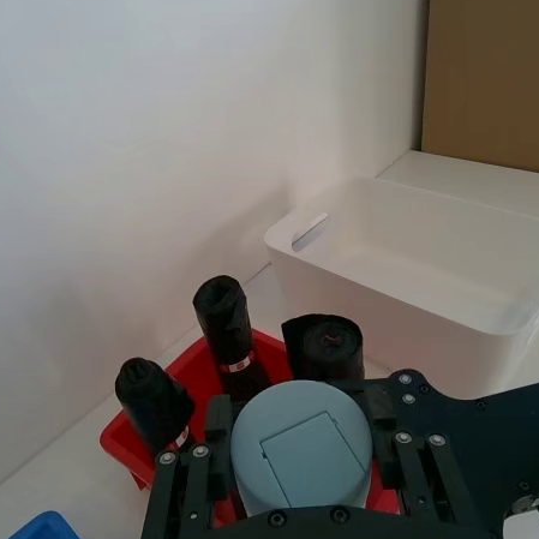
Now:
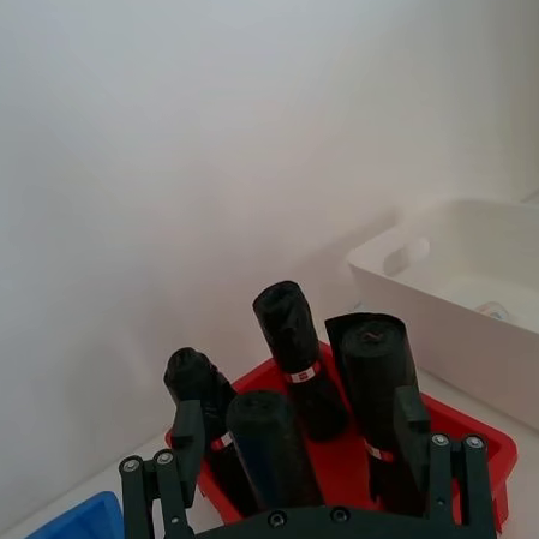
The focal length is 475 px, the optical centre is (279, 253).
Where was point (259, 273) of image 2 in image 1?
[169, 254]
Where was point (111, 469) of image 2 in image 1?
[20, 476]
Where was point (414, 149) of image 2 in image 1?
[309, 123]
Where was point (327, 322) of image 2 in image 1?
[284, 325]
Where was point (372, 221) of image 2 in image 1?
[271, 195]
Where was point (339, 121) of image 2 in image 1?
[246, 96]
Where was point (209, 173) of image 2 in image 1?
[121, 153]
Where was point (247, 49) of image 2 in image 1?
[162, 15]
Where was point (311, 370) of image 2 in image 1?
[247, 359]
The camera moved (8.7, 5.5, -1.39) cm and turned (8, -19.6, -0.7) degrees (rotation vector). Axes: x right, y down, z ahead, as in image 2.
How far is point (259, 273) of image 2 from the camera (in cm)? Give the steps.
Same point in image 1: (169, 254)
Lens distortion: small
With the camera's turn undone = (169, 254) rotated by (-8, 19.6, 0.7) degrees = (333, 320)
Shift in x = 333 - 259 = 74 px
Pixels from centre = 333 - 279 = 54 px
Depth = (focal length * move right - pixels from centre * move ahead) / shift = (475 * 8.7 - 54 * (-1.39)) / 74 = (4132.5 - (-75.06)) / 74 = 4207.56 / 74 = 56.9 cm
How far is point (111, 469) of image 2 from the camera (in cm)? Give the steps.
Same point in image 1: (20, 476)
Lens distortion: small
With the camera's turn undone = (20, 476) rotated by (-8, 19.6, 0.7) degrees = (190, 528)
Shift in x = 190 - 111 = 79 px
Pixels from centre = 190 - 279 = -89 px
Depth = (focal length * move right - pixels from centre * move ahead) / shift = (475 * 8.7 - (-89) * (-1.39)) / 79 = (4132.5 - 123.71) / 79 = 4008.79 / 79 = 50.7 cm
